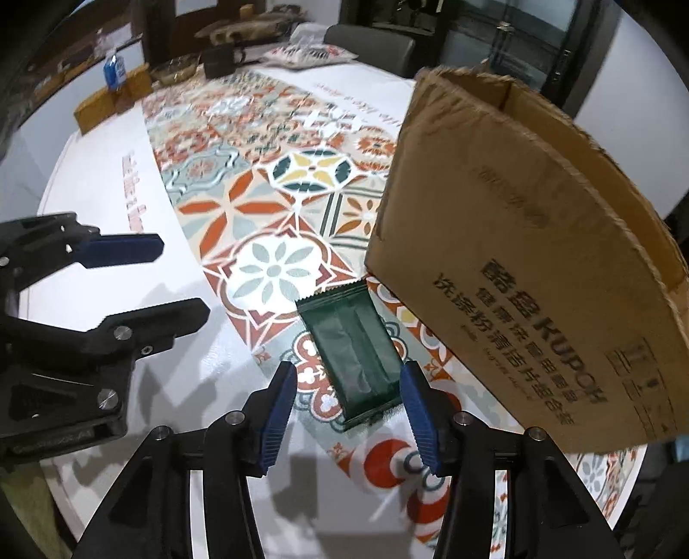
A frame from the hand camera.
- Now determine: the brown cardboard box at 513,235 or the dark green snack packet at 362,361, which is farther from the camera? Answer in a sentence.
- From the camera's viewpoint, the farther of the brown cardboard box at 513,235 and the dark green snack packet at 362,361 is the dark green snack packet.
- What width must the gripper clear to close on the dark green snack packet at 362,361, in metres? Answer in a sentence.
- Width-wise, the dark green snack packet at 362,361 comes in at 0.047 m.
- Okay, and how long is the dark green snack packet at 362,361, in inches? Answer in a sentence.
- The real-world length of the dark green snack packet at 362,361 comes to approximately 3.5 in.
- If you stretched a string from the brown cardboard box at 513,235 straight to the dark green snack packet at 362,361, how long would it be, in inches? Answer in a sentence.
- As the crow flies, the brown cardboard box at 513,235 to the dark green snack packet at 362,361 is 4.5 in.
